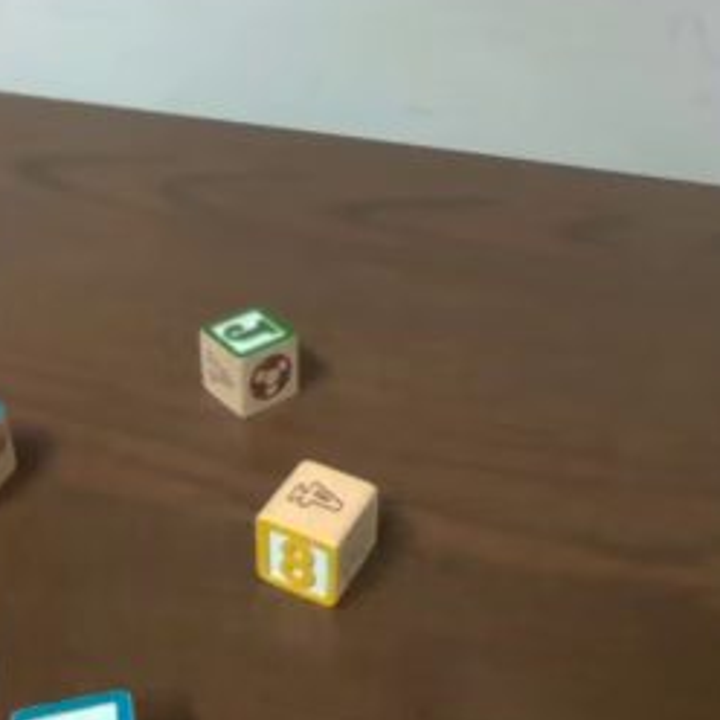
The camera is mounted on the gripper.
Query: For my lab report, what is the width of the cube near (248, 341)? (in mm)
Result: 44 millimetres
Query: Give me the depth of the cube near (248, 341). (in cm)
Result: 38.2 centimetres
